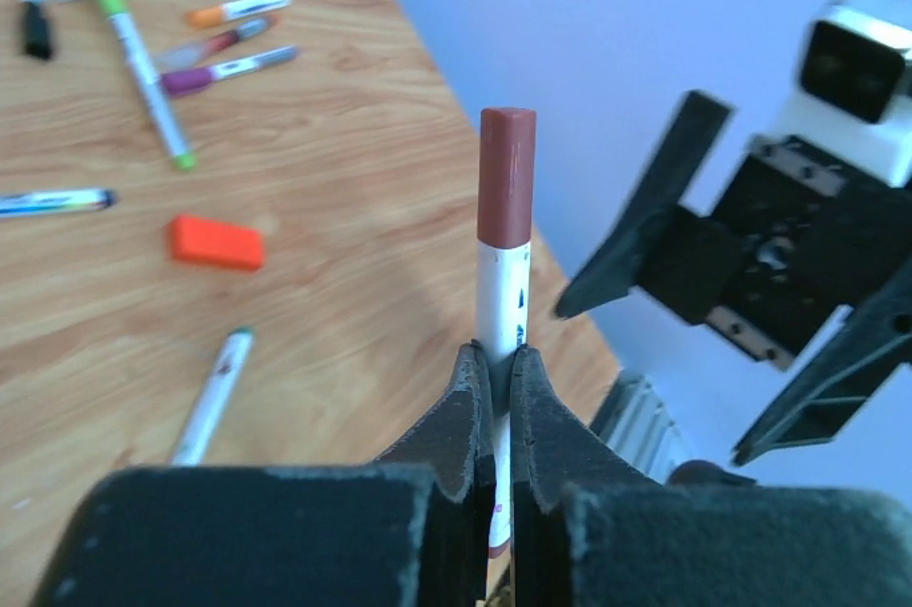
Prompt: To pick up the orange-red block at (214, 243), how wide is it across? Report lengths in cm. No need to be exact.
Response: About 3 cm across.

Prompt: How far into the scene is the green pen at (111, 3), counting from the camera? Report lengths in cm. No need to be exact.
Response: The depth is 35 cm.

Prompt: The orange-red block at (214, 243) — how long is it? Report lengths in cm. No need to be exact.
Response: 5 cm or so.

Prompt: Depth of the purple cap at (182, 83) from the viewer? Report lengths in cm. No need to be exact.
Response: Maybe 37 cm.

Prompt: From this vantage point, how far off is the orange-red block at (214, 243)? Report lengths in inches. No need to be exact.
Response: Somewhere near 13 in.

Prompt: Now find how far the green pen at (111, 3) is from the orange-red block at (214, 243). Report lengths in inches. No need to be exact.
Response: About 6 in.

